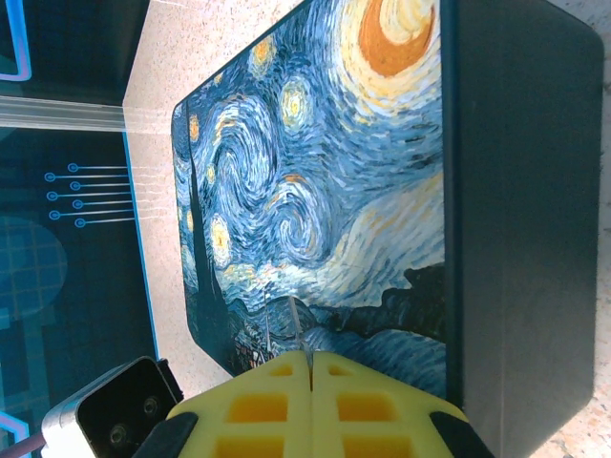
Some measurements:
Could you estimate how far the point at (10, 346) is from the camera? It's about 61.5 cm away.
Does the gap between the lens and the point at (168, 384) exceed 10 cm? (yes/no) Yes
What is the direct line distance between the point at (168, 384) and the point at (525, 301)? Looks like 16.2 cm.
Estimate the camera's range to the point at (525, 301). 8.2 cm.
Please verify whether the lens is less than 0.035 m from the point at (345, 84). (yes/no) No
